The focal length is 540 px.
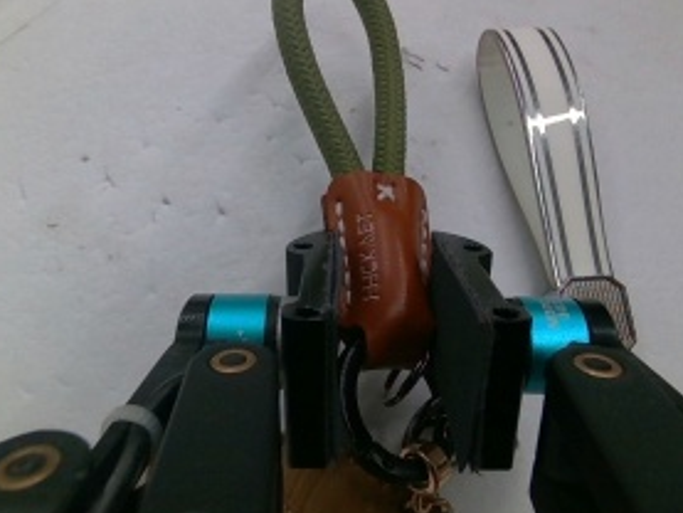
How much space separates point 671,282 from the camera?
0.132 m

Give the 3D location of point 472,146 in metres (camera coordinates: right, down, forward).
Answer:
(0.035, -0.030, 0.145)

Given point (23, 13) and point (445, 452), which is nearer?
point (445, 452)

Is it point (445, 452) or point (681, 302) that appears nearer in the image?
point (445, 452)

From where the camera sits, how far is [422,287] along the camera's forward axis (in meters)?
0.094

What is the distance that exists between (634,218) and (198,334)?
0.116m

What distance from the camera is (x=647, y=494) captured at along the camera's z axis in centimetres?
5.0

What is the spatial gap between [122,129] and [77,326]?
5.5 cm

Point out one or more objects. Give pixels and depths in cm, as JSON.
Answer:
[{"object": "strap", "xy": [548, 141], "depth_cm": 12.4}]

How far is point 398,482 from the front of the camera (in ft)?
0.273

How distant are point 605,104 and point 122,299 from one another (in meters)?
0.142

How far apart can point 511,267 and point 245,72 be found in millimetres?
90

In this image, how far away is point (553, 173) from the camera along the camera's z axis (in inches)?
4.85

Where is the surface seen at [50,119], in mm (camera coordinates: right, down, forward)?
(-78, -37, 141)

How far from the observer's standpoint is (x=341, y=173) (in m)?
0.109

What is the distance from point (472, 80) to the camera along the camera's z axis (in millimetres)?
156

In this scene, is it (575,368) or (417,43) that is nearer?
(575,368)

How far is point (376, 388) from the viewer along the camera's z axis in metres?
0.098
